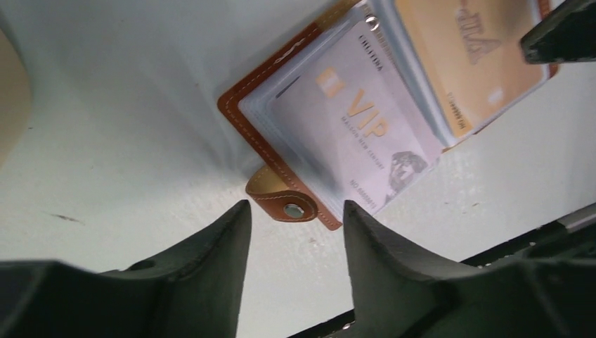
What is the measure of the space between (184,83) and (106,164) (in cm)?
5.5

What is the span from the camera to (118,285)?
4.3cm

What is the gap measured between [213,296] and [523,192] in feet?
0.758

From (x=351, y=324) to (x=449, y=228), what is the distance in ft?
0.365

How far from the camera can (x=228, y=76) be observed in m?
0.135

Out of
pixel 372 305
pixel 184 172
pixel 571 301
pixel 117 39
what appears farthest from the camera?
pixel 184 172

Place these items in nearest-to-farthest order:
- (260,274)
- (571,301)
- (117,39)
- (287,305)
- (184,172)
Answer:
(571,301) < (117,39) < (184,172) < (260,274) < (287,305)

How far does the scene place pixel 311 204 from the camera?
14.5cm

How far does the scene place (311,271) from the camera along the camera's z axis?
20.8 cm

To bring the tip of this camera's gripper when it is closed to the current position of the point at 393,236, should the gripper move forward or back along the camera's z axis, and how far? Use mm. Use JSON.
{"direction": "back", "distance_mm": 52}

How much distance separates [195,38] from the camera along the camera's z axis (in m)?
0.125

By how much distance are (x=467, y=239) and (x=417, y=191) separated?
7.4cm

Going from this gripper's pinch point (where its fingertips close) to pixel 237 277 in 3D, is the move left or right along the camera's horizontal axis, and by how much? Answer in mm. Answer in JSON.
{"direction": "left", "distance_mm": 21}

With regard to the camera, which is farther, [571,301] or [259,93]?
[259,93]

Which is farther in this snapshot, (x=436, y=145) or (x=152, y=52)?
(x=436, y=145)

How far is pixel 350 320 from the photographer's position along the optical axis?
0.246 metres

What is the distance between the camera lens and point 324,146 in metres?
0.142

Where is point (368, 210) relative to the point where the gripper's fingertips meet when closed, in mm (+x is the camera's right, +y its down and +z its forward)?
(40, 5, 19)

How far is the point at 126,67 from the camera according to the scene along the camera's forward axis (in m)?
0.124

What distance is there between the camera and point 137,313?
0.050 metres

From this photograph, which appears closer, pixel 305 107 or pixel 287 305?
pixel 305 107

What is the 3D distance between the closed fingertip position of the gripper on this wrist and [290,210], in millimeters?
4

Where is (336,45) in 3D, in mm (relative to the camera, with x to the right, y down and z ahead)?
(15, -51, 123)

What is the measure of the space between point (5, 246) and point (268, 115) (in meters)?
0.150

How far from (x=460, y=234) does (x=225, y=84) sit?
19.7 centimetres

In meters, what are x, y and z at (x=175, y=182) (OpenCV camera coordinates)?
(-0.064, 0.006, 0.154)

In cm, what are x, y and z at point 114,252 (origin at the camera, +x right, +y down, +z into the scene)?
(-10.3, 4.6, 16.7)
